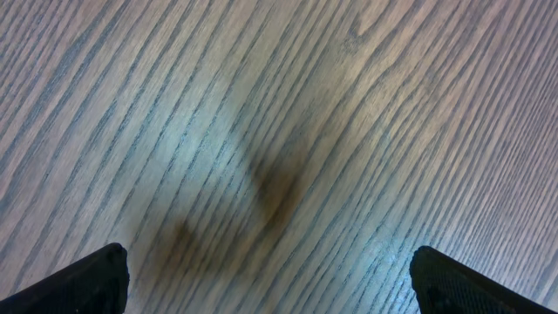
- Report the depth value at the brown wood-grain tabletop near <261, 105>. I need it in m. Digits only.
= 0.147
- From where this photo was taken, how far away is pixel <74, 242> (m)? Digits only.
= 0.139
- Say which is more distant from the camera: pixel <38, 137> or pixel <437, 299>.
= pixel <38, 137>
- How far is pixel <384, 212> from me, looking through this camera (m)? Digits only.
= 0.152
- does pixel <157, 81> sit further than 0.09 m away from the lens
= yes
